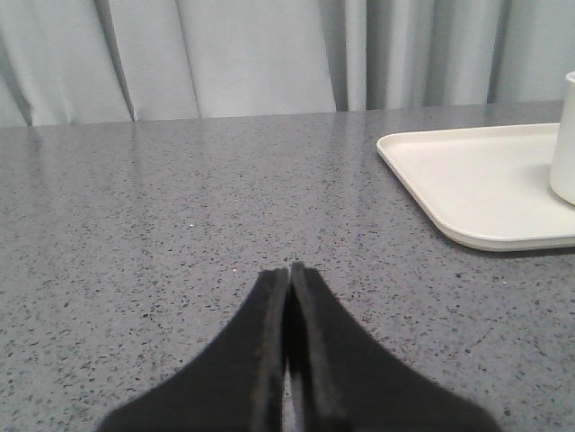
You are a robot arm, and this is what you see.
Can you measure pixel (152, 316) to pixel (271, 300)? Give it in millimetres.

154

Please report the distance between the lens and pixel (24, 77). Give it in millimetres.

555

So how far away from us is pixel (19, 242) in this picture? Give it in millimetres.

310

